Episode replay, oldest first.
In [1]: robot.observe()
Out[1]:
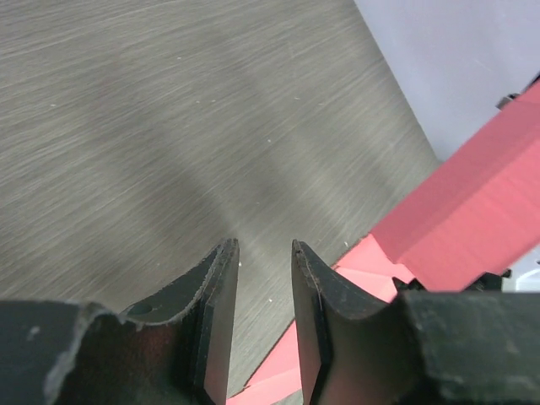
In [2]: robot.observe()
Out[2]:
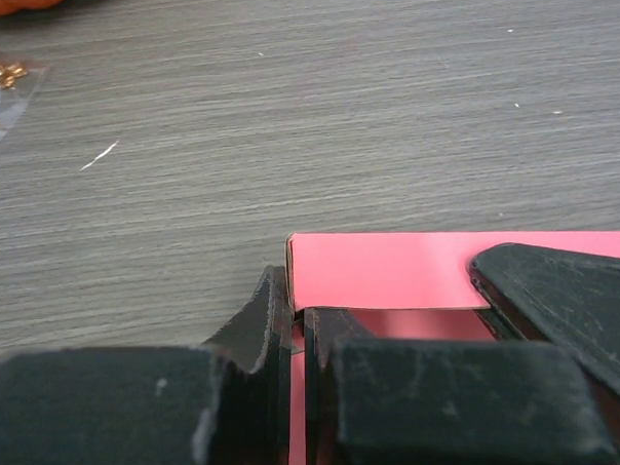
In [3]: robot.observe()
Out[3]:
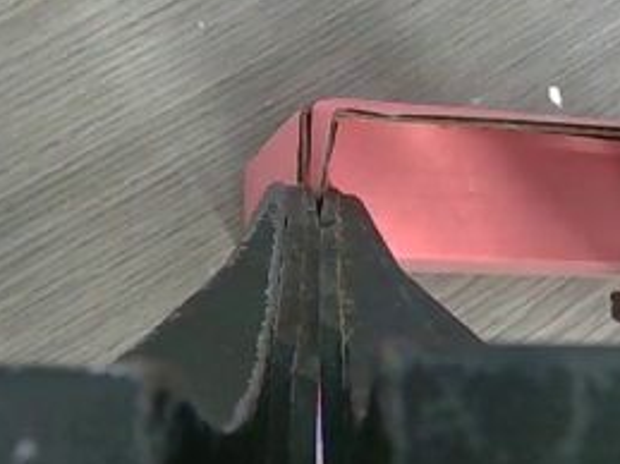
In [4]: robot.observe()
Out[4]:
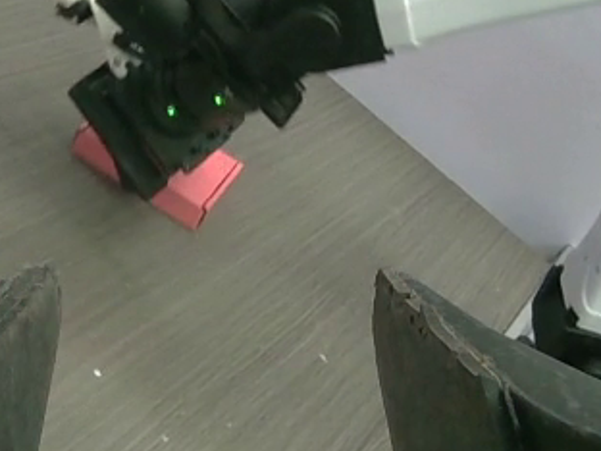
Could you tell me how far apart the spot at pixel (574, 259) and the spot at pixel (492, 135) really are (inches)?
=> 13.8 inches
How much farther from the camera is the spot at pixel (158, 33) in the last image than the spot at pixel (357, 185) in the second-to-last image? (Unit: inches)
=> 11.3 inches
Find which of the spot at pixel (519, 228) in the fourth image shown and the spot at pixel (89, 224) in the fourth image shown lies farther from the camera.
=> the spot at pixel (519, 228) in the fourth image shown
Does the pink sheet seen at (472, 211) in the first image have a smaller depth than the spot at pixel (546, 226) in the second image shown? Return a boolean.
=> true
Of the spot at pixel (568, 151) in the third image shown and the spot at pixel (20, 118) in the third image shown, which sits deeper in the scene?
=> the spot at pixel (20, 118) in the third image shown
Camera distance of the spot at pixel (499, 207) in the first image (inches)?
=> 4.4 inches
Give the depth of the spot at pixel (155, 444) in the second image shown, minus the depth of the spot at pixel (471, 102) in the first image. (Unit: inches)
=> -24.6 inches
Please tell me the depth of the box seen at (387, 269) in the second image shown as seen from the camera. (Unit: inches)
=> 4.4 inches
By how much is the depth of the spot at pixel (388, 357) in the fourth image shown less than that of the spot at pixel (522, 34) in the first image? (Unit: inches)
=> 16.3 inches
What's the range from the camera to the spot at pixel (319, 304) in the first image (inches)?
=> 3.0 inches
